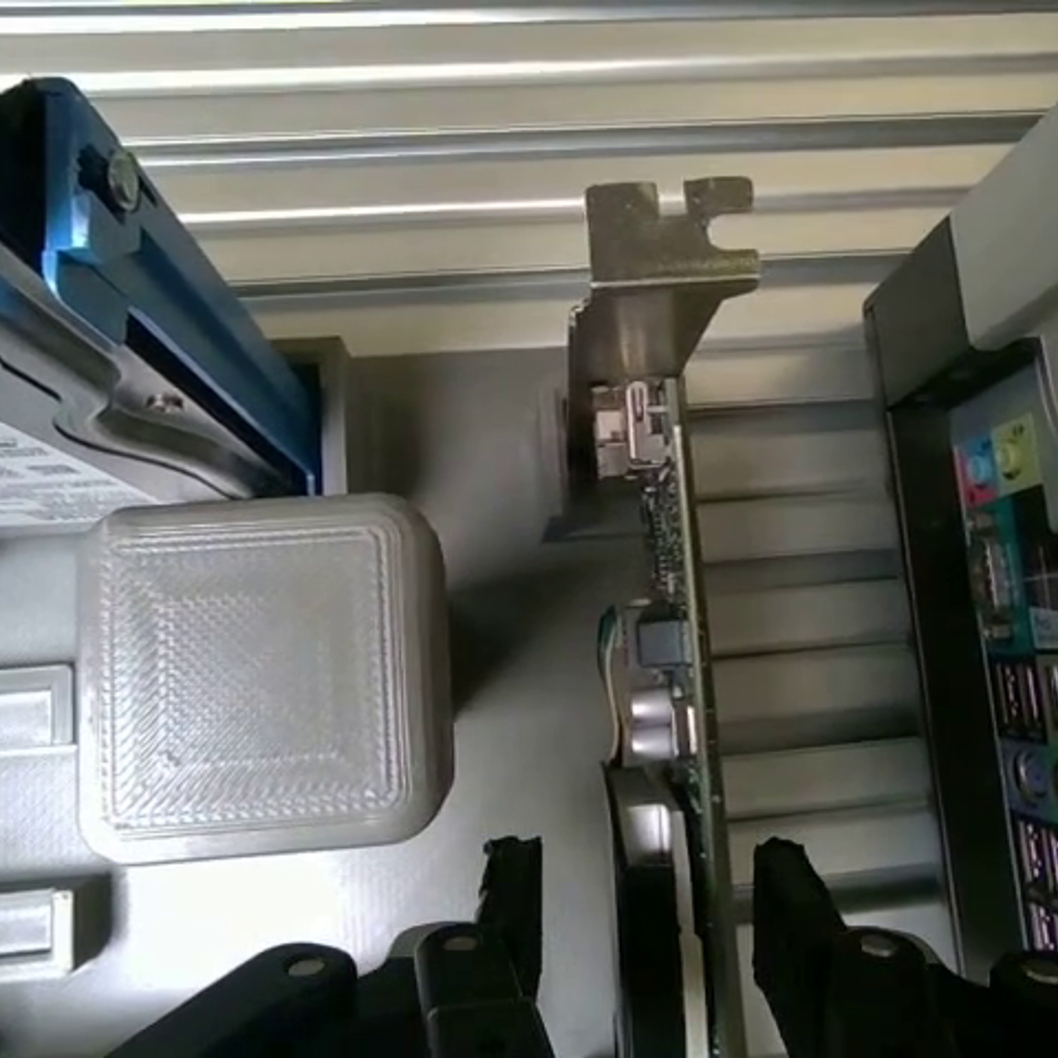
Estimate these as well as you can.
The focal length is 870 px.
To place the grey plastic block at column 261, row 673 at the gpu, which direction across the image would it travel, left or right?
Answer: Right
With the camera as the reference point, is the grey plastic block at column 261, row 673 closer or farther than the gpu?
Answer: Closer
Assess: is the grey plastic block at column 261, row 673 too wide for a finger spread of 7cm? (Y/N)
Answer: N
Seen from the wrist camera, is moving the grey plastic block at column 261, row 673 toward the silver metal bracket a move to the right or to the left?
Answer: Right
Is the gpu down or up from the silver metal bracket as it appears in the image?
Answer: Down
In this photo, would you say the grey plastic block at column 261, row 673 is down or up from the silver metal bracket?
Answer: Down
